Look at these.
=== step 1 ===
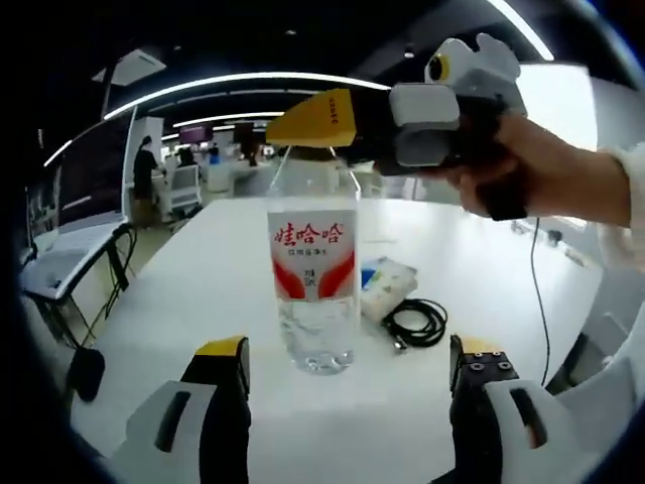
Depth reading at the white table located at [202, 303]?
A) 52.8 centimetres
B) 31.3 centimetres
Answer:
B) 31.3 centimetres
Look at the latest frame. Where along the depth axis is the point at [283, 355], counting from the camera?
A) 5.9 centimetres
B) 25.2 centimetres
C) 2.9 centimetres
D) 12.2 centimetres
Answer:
B) 25.2 centimetres
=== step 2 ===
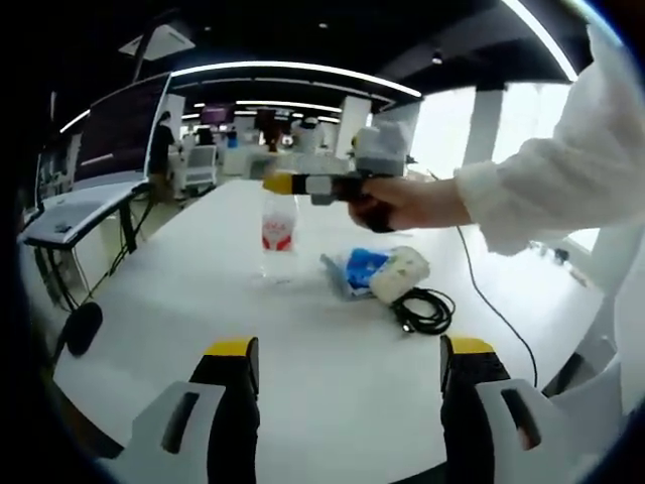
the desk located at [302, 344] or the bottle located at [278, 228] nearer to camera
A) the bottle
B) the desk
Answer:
B) the desk
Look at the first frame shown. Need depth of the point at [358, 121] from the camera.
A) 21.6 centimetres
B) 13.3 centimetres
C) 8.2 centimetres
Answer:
C) 8.2 centimetres
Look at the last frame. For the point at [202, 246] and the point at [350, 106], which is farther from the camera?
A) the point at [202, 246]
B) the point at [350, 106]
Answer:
B) the point at [350, 106]
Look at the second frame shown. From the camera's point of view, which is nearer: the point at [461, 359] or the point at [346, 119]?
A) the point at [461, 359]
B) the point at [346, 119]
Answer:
A) the point at [461, 359]
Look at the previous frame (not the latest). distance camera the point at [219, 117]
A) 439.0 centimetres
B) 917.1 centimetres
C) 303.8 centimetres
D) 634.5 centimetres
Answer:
A) 439.0 centimetres
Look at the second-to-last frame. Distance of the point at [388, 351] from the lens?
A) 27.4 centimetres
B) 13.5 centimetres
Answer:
A) 27.4 centimetres
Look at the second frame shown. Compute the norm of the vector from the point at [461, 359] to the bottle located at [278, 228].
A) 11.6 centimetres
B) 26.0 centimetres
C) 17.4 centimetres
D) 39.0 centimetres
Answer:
B) 26.0 centimetres
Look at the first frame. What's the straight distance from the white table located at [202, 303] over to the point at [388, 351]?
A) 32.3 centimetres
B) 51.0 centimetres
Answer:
A) 32.3 centimetres
